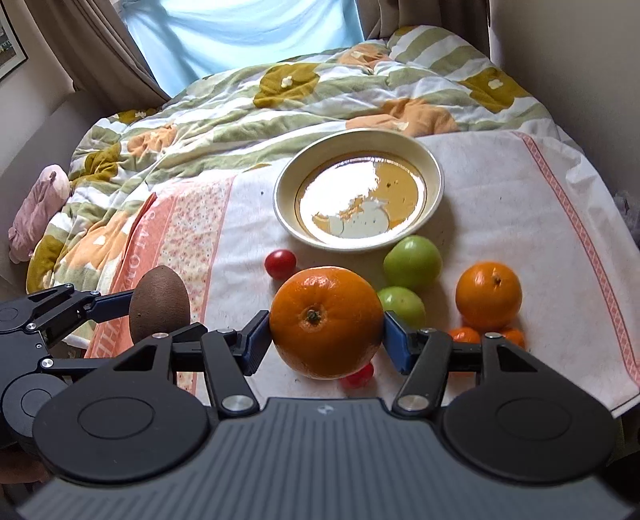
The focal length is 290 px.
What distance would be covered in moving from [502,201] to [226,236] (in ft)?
1.167

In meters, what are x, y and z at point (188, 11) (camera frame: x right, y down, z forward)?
(-0.695, -1.206, 1.060)

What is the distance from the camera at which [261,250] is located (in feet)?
1.168

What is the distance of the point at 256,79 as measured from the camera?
101.8 cm

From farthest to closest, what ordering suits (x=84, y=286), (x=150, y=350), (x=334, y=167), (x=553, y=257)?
(x=84, y=286) > (x=334, y=167) > (x=553, y=257) > (x=150, y=350)

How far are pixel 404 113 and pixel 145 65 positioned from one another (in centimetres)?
141.5

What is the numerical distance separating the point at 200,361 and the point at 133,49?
175.0 centimetres

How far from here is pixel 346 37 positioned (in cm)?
125.2

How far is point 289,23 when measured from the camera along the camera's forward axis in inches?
46.96

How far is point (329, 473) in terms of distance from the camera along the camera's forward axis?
0.126 ft

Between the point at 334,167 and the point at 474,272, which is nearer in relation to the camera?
the point at 474,272

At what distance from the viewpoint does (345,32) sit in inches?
48.55

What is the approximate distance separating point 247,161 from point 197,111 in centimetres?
45.8

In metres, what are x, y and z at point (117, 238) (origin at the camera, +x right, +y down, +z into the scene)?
(-0.633, -0.022, 0.761)

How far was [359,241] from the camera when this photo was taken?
32.0 centimetres

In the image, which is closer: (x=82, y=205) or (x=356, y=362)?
(x=356, y=362)

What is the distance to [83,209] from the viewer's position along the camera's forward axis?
808 millimetres
